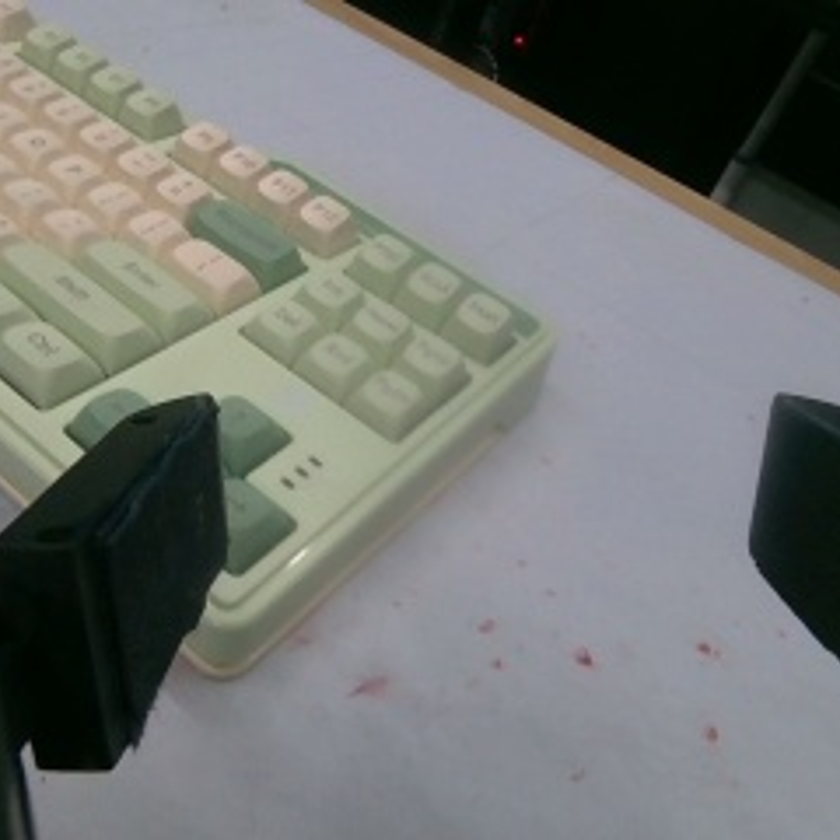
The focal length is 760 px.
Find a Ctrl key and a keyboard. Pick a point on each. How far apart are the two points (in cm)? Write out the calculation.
Ctrl key: at (36, 358), depth ≈ 18.2 cm
Keyboard: at (68, 257), depth ≈ 21.9 cm
Offset across the image ≈ 3.4 cm
Depth offset = 21.9 - 18.2 = 3.7 cm
Total distance = √(offset across the image² + depth offset²) = √(3.4² + 3.7²) = 5.0 cm
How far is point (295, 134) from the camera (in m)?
0.378
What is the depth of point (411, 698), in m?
0.179
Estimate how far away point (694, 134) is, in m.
1.647
